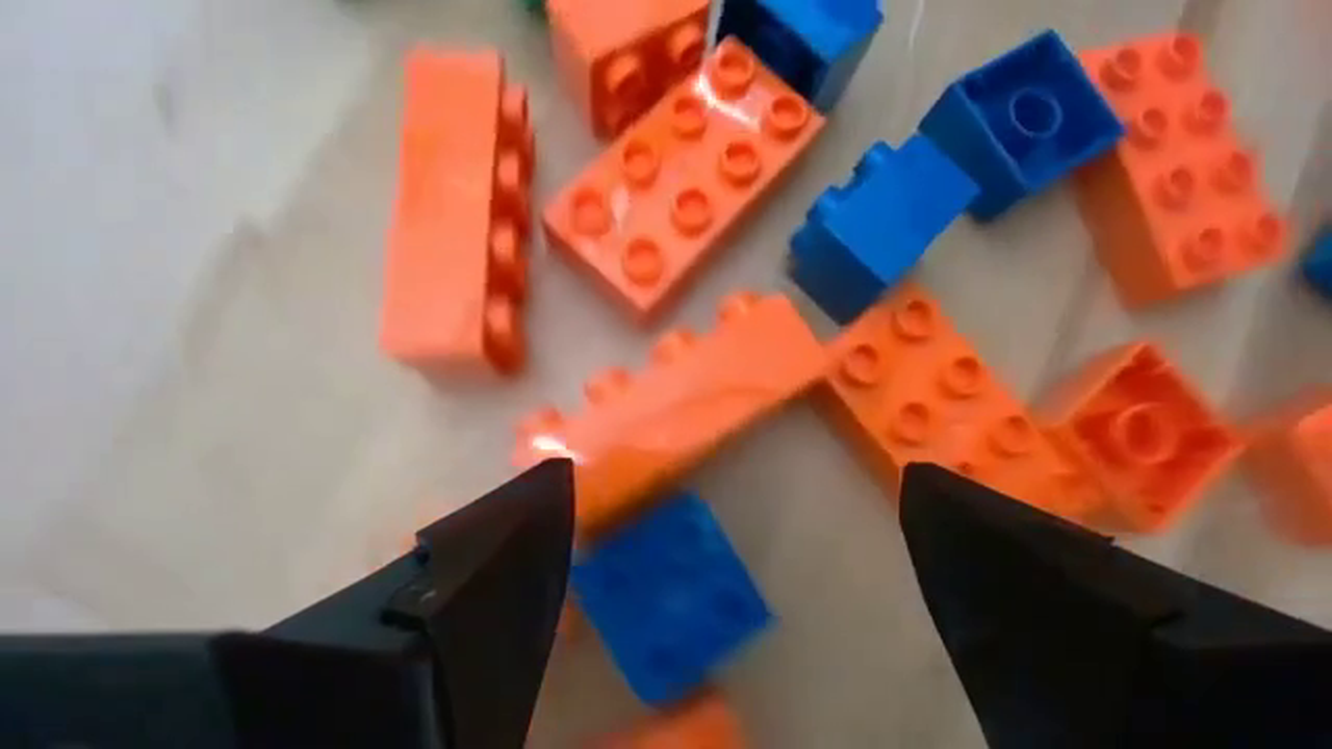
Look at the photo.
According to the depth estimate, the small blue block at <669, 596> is 14 centimeters from the camera.
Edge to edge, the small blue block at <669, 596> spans 3 centimeters.
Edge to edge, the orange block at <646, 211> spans 3 centimeters.
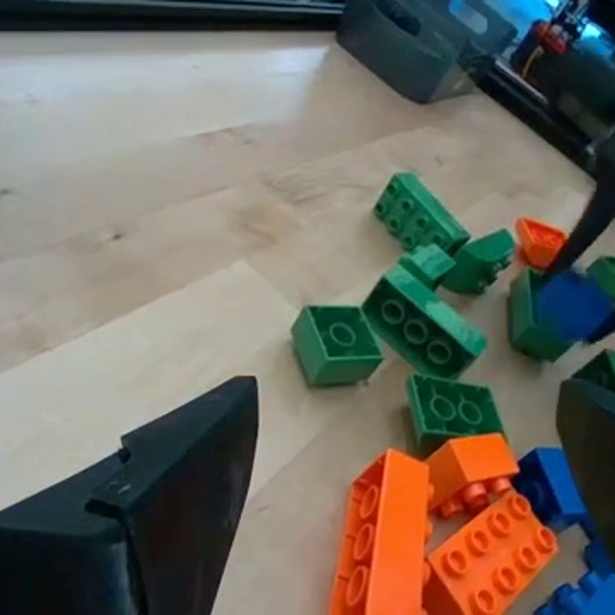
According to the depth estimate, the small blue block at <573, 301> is 28 centimeters from the camera.
